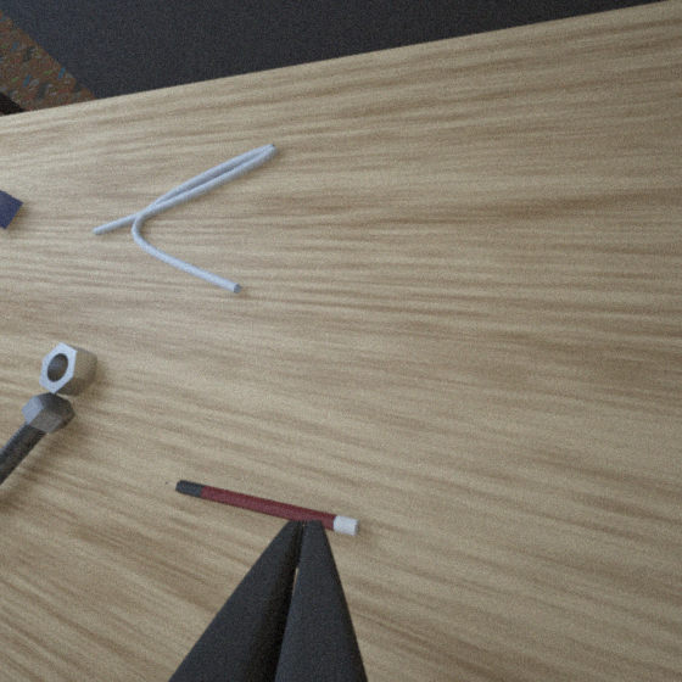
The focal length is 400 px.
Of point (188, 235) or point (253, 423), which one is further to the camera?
point (188, 235)

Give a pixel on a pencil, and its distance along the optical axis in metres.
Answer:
[267, 507], 0.206 metres

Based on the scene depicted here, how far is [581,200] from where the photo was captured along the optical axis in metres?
0.20

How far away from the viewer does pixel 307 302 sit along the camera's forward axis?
240 mm

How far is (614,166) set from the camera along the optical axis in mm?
199

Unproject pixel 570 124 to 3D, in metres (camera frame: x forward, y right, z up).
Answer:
(0.213, 0.124, 0.117)

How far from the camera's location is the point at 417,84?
256 mm

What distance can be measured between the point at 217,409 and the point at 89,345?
0.431ft

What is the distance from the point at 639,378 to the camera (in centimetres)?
17.1

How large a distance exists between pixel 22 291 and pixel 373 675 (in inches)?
15.23

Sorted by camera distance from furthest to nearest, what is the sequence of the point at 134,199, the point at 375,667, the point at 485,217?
the point at 134,199
the point at 485,217
the point at 375,667

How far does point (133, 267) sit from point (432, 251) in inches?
8.90

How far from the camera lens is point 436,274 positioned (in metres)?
0.22

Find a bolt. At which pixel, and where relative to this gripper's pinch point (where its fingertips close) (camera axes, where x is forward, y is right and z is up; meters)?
(35, 426), offset (0.103, -0.188, 0.019)

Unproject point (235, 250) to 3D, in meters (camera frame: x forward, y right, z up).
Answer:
(0.272, -0.072, 0.062)

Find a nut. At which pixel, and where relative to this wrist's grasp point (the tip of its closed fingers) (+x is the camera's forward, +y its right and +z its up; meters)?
(76, 373), offset (0.112, -0.167, 0.053)

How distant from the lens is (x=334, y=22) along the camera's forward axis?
45.9cm

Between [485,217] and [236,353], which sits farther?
[236,353]

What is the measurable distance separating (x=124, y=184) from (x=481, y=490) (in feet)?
1.16

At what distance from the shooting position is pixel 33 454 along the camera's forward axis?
0.29 meters
